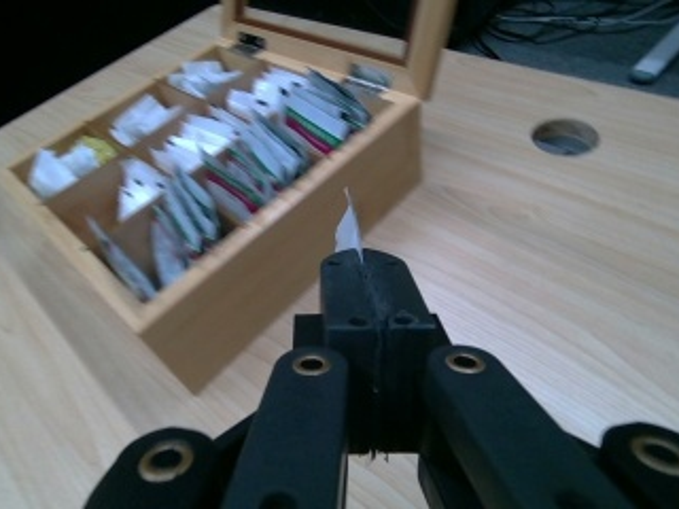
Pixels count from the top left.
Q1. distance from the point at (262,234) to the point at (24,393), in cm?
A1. 19.8

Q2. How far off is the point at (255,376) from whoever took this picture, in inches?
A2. 11.0

